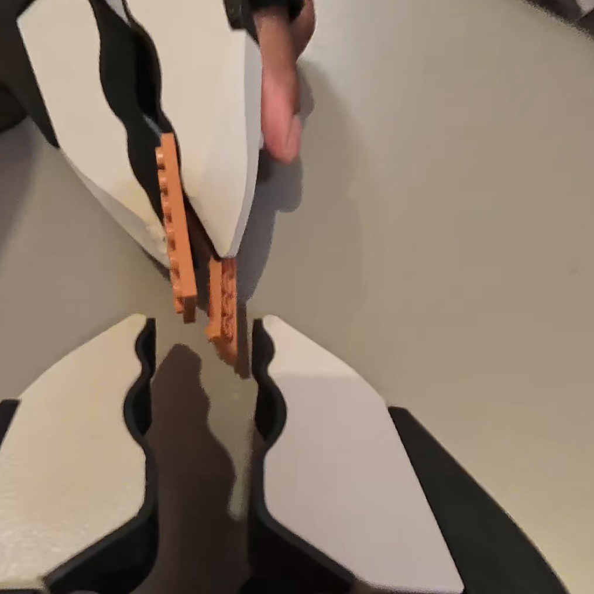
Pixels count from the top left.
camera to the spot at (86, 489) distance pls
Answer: Its depth is about 0.067m.
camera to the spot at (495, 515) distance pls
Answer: Its depth is about 0.077m.
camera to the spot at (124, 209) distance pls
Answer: Its depth is about 0.134m.
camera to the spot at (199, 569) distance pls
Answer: Its depth is about 0.139m.
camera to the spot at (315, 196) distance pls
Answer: Its depth is about 0.196m.
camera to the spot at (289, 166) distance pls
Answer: Its depth is about 0.206m.
